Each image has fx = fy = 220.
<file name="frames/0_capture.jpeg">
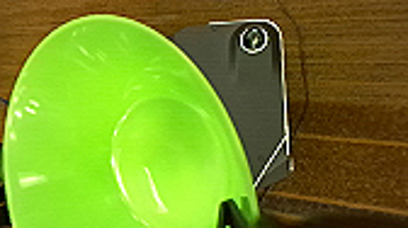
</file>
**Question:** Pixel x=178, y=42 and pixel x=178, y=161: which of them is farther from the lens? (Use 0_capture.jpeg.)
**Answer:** Pixel x=178, y=42, I'd say.

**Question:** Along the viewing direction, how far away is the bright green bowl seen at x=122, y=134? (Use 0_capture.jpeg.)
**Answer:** It's roughly 175 mm from the lens.

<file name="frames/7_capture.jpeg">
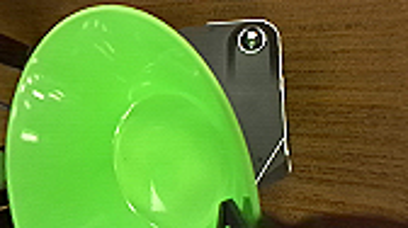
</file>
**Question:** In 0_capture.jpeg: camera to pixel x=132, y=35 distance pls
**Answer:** Pixel x=132, y=35 sits about 126 mm away.

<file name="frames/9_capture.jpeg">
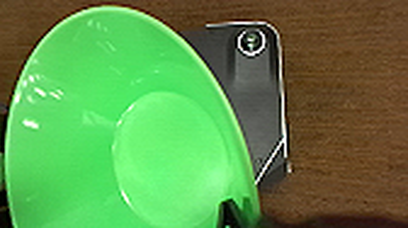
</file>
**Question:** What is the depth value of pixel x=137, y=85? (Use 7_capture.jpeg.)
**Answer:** 178 mm from the camera.

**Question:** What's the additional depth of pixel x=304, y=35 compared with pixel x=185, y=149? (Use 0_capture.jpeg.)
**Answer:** The gap is 325 mm.

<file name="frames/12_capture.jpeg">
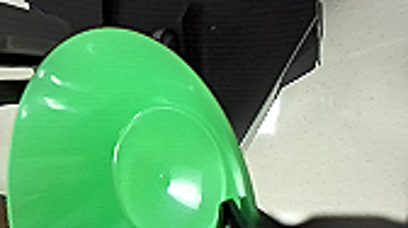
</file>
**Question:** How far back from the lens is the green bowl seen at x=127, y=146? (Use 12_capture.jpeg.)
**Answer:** 186 mm, roughly.

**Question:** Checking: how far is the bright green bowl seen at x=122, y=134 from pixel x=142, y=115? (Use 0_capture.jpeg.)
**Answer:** Estimated: 24 mm.

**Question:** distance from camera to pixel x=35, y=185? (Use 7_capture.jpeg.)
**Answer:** Its depth is about 165 mm.

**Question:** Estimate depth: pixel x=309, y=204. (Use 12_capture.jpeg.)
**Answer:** Depth: 725 mm.

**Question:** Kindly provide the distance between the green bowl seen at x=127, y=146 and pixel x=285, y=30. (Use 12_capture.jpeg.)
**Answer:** 318 mm or so.

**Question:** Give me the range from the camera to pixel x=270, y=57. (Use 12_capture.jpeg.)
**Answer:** Maybe 374 mm.

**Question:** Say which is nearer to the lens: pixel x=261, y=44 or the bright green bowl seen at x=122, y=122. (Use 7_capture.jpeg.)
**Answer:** The bright green bowl seen at x=122, y=122, by the look of it.

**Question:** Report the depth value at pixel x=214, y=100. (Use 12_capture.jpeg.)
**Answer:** 125 mm.

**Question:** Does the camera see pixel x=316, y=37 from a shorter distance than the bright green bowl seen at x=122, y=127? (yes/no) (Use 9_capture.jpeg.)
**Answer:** No.

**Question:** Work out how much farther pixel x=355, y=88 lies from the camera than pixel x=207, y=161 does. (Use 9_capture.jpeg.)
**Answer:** It's 373 mm farther away.

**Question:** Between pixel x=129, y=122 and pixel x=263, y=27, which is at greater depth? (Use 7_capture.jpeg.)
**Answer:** Pixel x=263, y=27, it's more distant.

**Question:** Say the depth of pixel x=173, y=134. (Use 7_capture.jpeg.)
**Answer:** Maybe 168 mm.

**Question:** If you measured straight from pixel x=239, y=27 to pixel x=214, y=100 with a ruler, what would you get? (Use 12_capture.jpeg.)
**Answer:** Approximately 305 mm.

